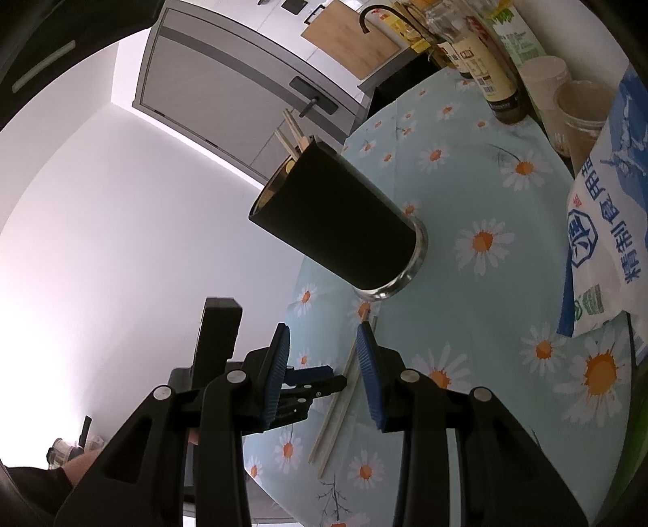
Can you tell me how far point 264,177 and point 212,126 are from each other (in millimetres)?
531

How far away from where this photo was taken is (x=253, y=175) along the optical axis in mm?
1628

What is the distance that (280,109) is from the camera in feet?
3.813

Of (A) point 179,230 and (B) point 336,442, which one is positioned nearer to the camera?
(B) point 336,442

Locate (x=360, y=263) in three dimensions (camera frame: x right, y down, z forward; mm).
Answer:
(39, -5, 245)

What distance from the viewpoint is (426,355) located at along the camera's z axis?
193 millimetres

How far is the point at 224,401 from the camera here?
2.51 inches

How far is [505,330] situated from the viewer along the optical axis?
144 mm

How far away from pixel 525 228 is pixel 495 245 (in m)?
0.033

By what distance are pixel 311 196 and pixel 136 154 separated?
174.3 centimetres

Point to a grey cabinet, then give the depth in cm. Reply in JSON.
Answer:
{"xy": [226, 76], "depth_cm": 99.4}

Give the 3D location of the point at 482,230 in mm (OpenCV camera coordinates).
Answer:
(155, -37, 201)

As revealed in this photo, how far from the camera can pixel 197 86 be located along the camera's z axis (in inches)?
41.16

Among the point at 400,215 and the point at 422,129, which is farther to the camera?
the point at 422,129

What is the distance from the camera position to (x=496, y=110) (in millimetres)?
207

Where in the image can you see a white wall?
(101, 226)

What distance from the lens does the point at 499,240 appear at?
180 mm

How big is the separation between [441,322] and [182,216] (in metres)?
1.566

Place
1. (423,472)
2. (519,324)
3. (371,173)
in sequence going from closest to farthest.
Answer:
1. (423,472)
2. (519,324)
3. (371,173)
